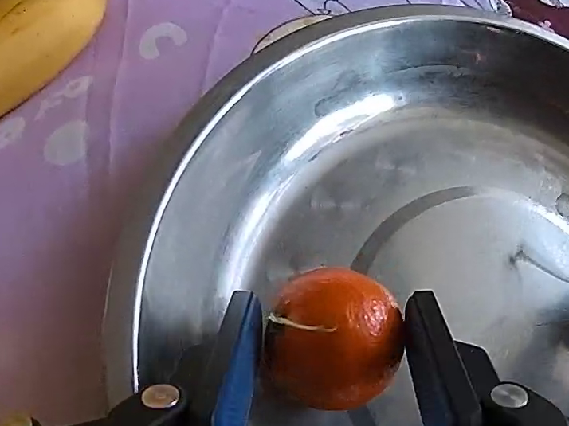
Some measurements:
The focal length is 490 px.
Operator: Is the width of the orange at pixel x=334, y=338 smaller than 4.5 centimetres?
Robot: yes
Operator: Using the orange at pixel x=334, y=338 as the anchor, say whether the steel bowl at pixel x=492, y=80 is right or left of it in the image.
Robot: right
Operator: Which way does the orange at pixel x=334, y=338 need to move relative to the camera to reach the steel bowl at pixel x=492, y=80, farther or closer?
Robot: farther
